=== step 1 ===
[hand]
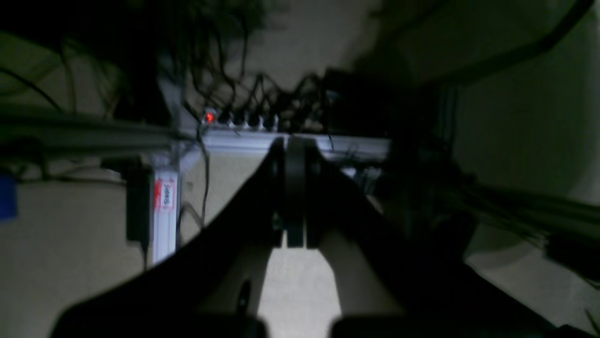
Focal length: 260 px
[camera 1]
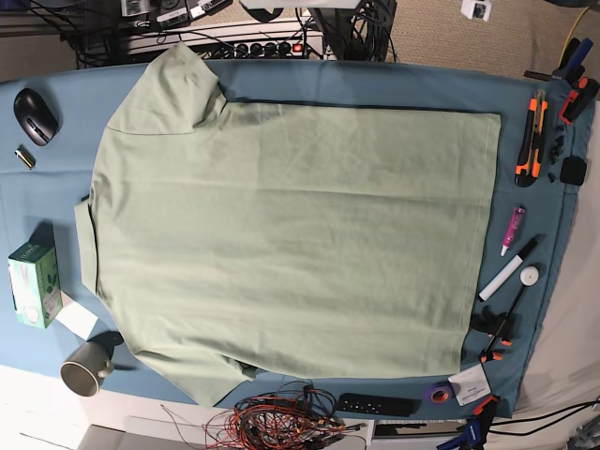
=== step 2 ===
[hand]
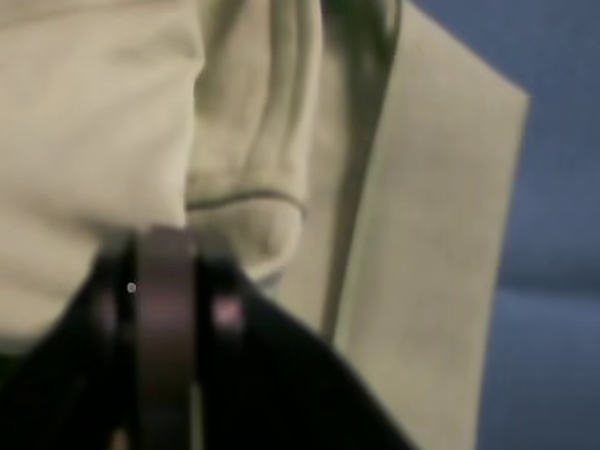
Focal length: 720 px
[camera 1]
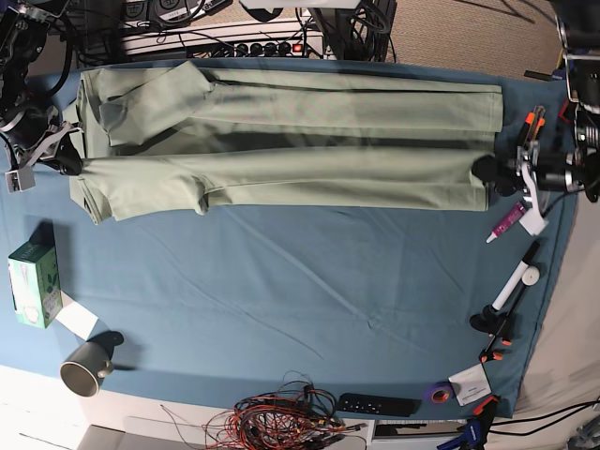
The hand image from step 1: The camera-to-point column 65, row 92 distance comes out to 34.5 inches.
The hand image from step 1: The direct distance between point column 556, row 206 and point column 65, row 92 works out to 57.7 inches.
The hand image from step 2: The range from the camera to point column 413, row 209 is 7.4 inches.
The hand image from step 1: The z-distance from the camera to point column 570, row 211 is 21.8 inches.
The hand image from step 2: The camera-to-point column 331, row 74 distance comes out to 7.8 inches.
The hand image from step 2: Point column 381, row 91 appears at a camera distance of 7.5 inches.
